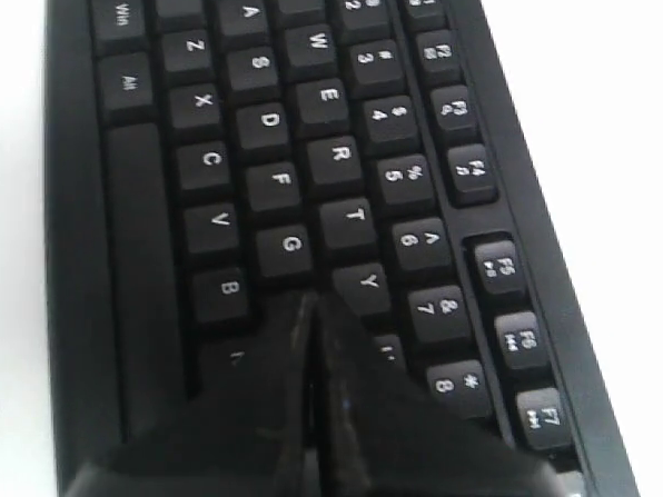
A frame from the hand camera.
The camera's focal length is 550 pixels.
In the wrist camera's image, what's the vertical gap between the keyboard seen at (275, 130) and the gripper's pointing direction (metres)? Round it. Answer: up 0.04
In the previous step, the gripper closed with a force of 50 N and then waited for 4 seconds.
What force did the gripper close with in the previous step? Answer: The gripper closed with a force of 50 N.
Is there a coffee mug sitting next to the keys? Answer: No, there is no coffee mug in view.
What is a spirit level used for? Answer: A spirit level is used to check whether a surface is perfectly horizontal or vertical.
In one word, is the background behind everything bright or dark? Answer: Bright
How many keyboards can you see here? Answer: There is one keyboard.
